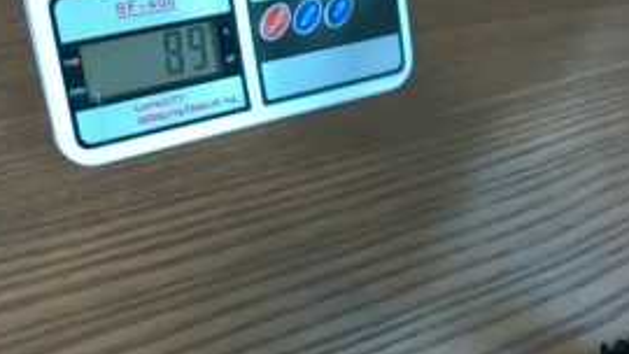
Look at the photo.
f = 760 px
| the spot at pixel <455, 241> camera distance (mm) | 357 |
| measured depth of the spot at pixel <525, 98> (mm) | 372 |
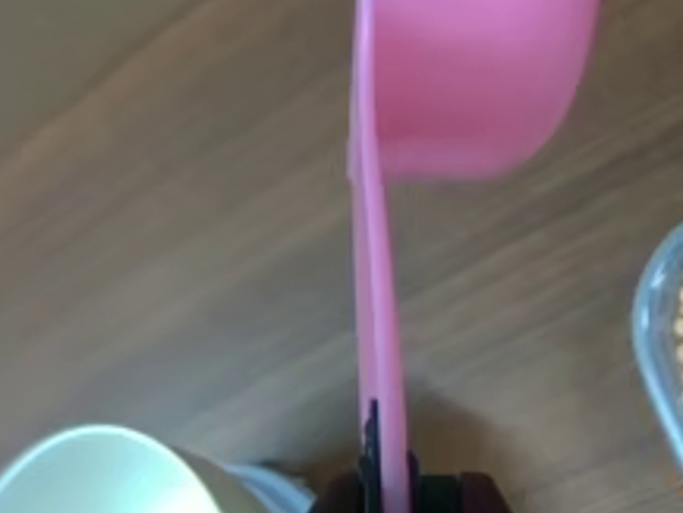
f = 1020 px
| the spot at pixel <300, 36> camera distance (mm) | 547 |
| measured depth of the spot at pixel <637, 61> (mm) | 427 |
